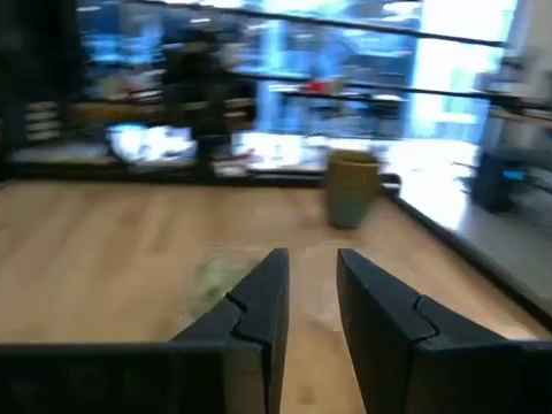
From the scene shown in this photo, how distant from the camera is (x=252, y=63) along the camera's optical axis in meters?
4.221

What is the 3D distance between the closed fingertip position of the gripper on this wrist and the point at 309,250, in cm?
41.9

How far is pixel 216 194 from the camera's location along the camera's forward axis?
71.1cm

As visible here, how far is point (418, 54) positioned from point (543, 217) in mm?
2198

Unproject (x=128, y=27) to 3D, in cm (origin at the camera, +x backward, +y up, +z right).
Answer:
(-356.9, 170.6, -140.0)

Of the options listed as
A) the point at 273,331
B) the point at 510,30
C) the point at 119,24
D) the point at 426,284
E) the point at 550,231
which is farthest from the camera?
the point at 510,30

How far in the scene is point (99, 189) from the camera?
68.7cm

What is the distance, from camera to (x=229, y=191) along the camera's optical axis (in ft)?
2.399

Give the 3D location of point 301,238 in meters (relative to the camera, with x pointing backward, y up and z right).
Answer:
(-0.556, -0.047, 0.038)

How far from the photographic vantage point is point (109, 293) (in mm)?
396

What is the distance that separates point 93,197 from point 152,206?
109 millimetres

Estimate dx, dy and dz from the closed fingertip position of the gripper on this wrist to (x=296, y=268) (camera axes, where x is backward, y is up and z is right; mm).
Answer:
(-364, -59, 12)

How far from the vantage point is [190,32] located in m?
0.575

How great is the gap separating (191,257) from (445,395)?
44.8 centimetres

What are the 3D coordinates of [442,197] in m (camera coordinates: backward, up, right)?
(-3.660, 0.096, 1.641)

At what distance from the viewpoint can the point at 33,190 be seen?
0.654 meters

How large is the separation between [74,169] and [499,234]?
3090 mm

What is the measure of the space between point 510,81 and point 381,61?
4.505 feet

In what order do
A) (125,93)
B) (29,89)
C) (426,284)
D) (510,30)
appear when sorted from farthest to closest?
(510,30) → (125,93) → (29,89) → (426,284)

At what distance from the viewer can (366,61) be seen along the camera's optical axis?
13.872 ft

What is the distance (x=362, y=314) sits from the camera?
8.5cm

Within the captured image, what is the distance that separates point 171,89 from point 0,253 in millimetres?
307

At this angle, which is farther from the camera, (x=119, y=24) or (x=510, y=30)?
(x=510, y=30)

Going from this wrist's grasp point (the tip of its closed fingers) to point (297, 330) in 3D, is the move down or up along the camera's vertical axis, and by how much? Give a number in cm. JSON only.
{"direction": "down", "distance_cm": 10.1}

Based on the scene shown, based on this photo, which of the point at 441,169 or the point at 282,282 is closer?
the point at 282,282

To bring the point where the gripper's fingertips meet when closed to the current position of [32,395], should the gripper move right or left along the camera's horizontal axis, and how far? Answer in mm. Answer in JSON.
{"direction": "left", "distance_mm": 36}

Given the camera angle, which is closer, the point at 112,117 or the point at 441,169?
the point at 112,117
